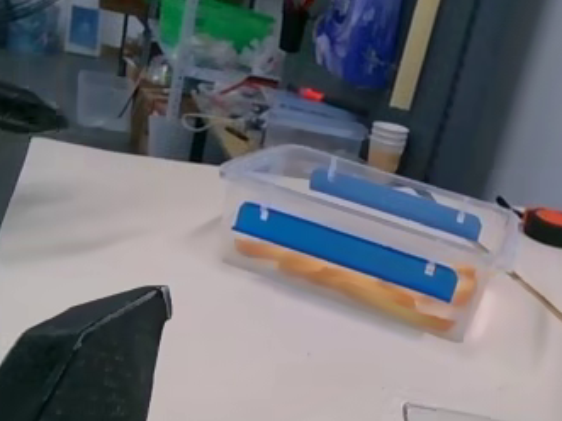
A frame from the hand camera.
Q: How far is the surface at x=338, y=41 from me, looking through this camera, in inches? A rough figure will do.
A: Around 52 in.
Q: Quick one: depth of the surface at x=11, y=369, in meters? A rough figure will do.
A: Approximately 0.07 m.
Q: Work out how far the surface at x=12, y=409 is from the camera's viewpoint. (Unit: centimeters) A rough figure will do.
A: Close to 7 cm.
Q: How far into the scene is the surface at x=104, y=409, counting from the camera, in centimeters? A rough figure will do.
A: Around 8 cm.
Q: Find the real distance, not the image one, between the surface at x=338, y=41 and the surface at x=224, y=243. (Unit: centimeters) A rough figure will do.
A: My estimate is 93 cm.
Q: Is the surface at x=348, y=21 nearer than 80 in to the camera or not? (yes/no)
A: Yes.
